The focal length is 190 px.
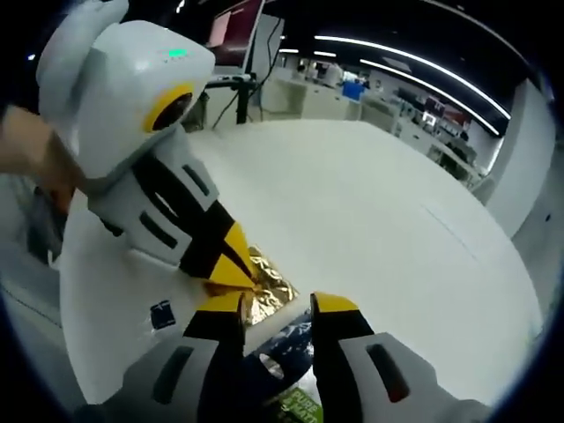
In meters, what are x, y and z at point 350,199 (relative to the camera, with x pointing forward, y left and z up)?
(0.268, -0.107, 0.019)

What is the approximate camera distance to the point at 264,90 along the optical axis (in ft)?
8.79

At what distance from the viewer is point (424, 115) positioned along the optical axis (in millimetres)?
2871

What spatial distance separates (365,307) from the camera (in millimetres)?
145

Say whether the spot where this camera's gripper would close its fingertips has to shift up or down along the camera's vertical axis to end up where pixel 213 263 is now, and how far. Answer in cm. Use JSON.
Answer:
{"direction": "up", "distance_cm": 2.2}

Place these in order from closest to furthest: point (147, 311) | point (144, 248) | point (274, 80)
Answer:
point (144, 248) → point (147, 311) → point (274, 80)

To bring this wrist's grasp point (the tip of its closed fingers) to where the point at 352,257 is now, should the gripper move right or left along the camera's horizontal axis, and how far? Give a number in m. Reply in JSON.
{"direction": "right", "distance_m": 0.068}

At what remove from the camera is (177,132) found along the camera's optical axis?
10.6cm

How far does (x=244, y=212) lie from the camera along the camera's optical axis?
0.21 metres

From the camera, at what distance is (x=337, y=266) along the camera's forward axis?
0.581ft

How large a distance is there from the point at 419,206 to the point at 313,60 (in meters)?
4.96

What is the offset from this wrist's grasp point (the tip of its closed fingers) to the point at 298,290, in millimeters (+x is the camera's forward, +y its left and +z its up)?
(26, -5, -13)

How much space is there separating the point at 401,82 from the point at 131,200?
5.08 metres

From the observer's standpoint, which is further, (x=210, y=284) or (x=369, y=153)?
(x=369, y=153)

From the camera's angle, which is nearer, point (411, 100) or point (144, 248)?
point (144, 248)

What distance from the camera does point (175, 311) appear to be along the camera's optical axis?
0.389 ft

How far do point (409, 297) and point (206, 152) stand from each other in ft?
1.24

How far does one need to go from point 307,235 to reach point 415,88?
495.8 cm

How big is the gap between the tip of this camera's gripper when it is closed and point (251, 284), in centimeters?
3.6

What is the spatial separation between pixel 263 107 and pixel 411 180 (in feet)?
10.15

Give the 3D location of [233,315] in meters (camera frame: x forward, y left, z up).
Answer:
(0.079, 0.022, -0.050)

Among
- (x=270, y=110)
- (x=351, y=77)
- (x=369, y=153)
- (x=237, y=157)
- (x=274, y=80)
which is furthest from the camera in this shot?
(x=351, y=77)

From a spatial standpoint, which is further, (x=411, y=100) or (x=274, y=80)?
(x=411, y=100)

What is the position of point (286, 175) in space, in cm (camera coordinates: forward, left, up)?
(28.8, -1.2, 5.7)

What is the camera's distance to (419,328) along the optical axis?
0.12m

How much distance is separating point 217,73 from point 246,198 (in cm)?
44.0

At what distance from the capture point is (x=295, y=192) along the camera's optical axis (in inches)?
10.15
